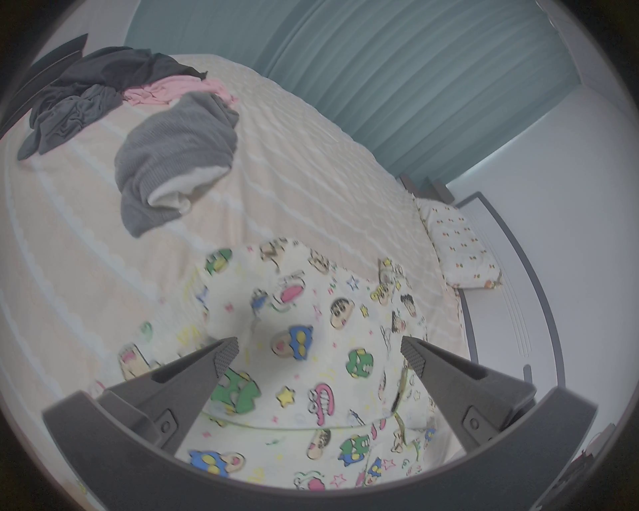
Q1. From where this photo was taken, how far away is point x=352, y=174? Round it.
A1. 23 inches

Q2. Which of point x=472, y=250 and point x=322, y=359 is at the greater distance from the camera?
A2. Point x=472, y=250

Q3. What's the depth of point x=405, y=181 in this frame? Round it.
A3. 53 inches

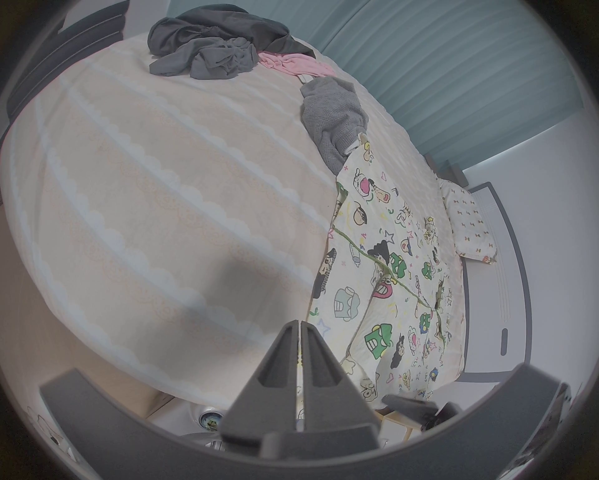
Q4. From where this photo was taken, how far away is point x=302, y=122? Round it.
A4. 10 inches

Q5. Which of point x=162, y=139 and point x=385, y=376 is at the greater distance from the camera?
A5. Point x=385, y=376

Q6. What's the depth of point x=260, y=100 in this frame? Round it.
A6. 9 inches

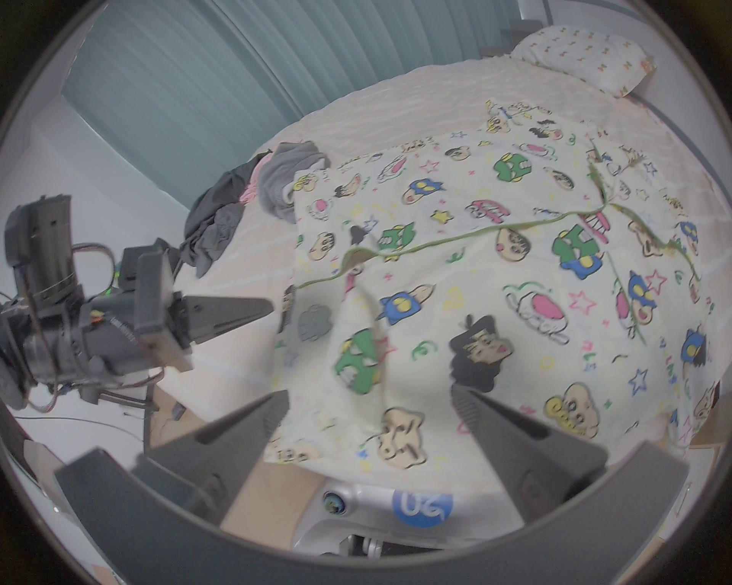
Q7. From where this photo was taken, how far away is point x=329, y=226? Round it.
A7. 11 inches

Q8. Which of point x=372, y=137 and point x=218, y=218 is at the greater distance from the camera?
A8. Point x=218, y=218

Q9. What's the depth of point x=352, y=470 in this frame? Round it.
A9. 5 inches

